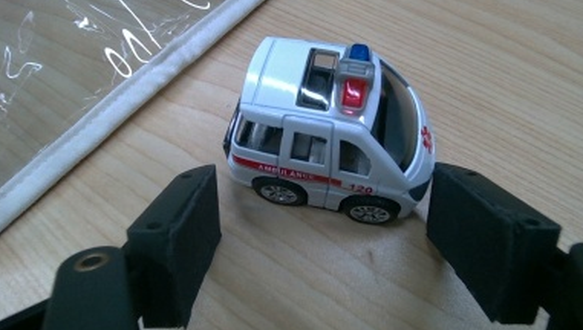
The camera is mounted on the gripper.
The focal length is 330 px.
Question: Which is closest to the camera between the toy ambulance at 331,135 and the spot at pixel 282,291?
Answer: The toy ambulance at 331,135

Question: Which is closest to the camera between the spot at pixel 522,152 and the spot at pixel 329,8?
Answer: The spot at pixel 522,152

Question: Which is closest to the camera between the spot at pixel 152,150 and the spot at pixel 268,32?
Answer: The spot at pixel 152,150

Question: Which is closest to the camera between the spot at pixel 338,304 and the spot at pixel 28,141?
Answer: The spot at pixel 338,304

